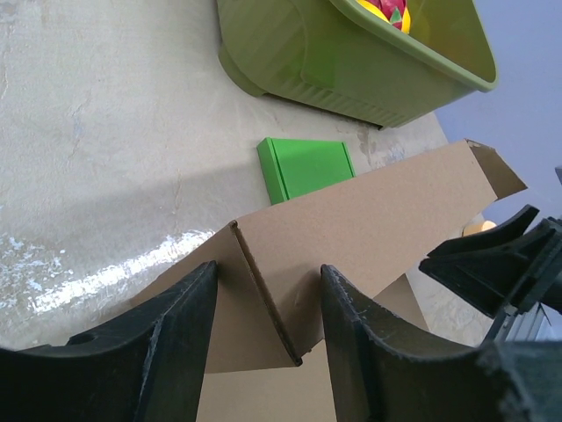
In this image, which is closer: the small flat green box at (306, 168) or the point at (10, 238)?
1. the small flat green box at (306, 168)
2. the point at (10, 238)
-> 2.
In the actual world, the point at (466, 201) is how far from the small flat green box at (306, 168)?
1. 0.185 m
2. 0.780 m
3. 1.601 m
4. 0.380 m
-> 1.
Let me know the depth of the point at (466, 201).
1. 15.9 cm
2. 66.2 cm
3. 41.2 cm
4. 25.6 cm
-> 4.
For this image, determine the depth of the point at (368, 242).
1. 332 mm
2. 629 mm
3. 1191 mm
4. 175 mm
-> 4.
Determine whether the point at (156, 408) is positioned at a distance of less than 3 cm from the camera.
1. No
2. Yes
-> 1.
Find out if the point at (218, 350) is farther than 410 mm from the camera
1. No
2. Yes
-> 1.
